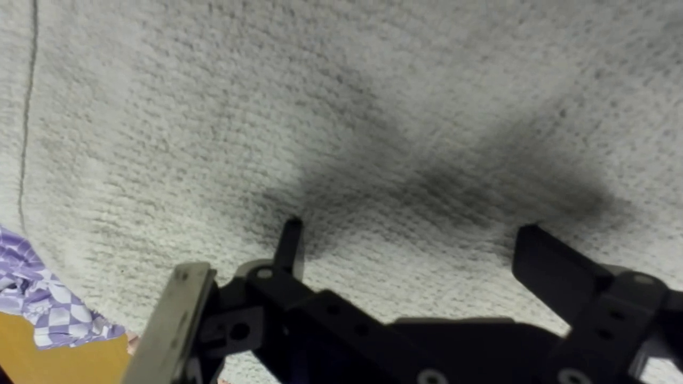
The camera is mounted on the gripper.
### Find the distance between the spot at pixel column 92, row 51 and the camera.
[A] 444 millimetres [B] 231 millimetres [C] 63 millimetres [D] 120 millimetres
D

### What's the depth to the spot at pixel column 252, row 33?
[A] 64 millimetres [B] 35 millimetres [C] 19 millimetres [D] 117 millimetres
D

### Tell me the distance from the viewpoint to the spot at pixel column 450, row 313.
[A] 160 millimetres [B] 104 millimetres
A

### I want to know how far the spot at pixel column 398, row 261 is from the spot at pixel column 70, row 221.
[A] 127 millimetres [B] 71 millimetres [C] 229 millimetres
A

### Estimate the distance between the camera and the spot at pixel column 128, row 167.
[A] 139 millimetres [B] 41 millimetres [C] 76 millimetres
A

